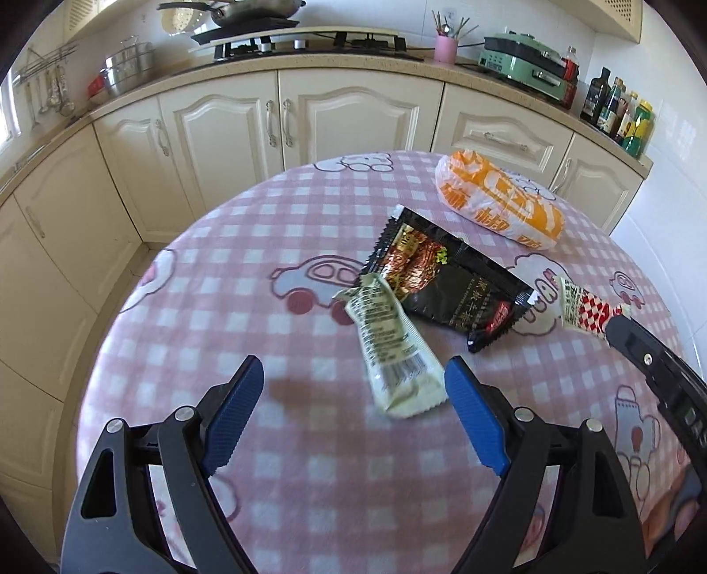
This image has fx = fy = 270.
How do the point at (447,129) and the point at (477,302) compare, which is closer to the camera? point at (477,302)
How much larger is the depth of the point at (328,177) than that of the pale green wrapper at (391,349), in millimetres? 100
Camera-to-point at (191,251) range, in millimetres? 170
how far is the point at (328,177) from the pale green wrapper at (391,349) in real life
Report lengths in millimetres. 168
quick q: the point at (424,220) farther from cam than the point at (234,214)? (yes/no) No
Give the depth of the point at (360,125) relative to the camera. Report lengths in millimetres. 618
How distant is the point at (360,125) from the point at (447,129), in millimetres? 227
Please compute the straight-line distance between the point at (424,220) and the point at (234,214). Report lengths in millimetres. 143
